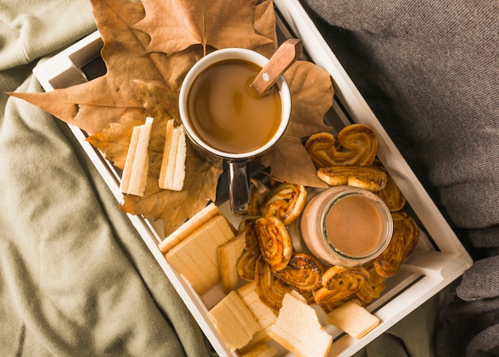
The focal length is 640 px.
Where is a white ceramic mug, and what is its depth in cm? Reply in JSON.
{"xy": [242, 156], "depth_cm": 46.6}
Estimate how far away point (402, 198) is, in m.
0.548
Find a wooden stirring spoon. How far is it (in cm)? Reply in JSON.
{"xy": [277, 65], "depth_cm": 44.8}
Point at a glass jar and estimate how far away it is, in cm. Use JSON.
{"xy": [346, 226], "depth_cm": 51.3}
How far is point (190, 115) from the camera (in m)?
0.483
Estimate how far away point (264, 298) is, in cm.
53.4
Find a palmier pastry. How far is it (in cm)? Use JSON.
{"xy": [344, 148], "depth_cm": 53.9}
